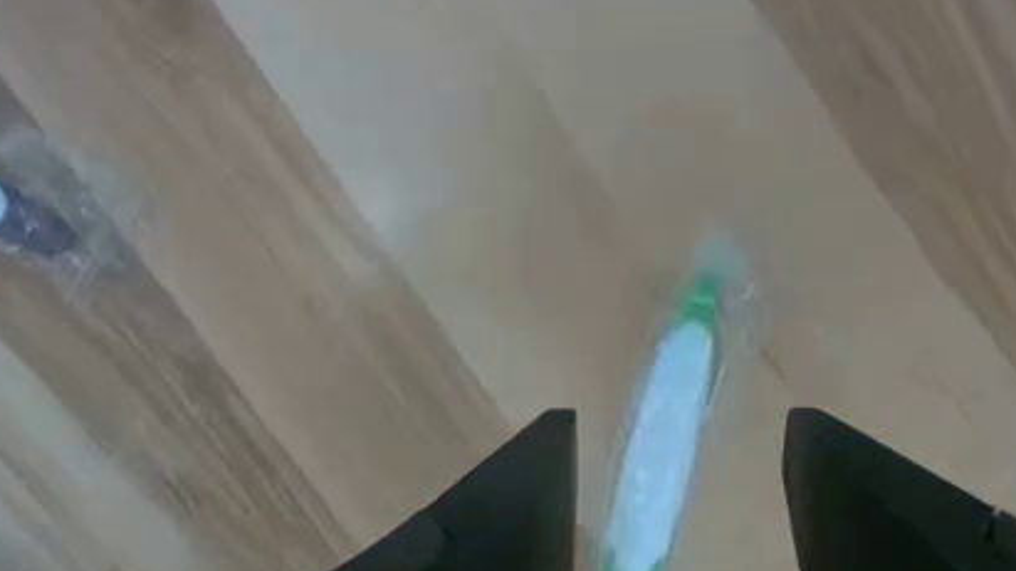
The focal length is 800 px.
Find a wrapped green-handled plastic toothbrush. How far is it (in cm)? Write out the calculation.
Location: (653, 468)
Opposite edges: (614, 493), (682, 509)
Size in the image = √((682 − 614)² + (509 − 493)²) = 70 px
Real size ≈ 1.5 cm
Distance = focal length × real size / size in the image = 800 × 1.5 / 70 = 17.1 cm
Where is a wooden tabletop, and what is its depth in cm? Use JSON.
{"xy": [910, 223], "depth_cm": 16.5}
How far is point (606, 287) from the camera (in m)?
0.166
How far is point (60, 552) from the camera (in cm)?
17.5
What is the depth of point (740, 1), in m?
0.156
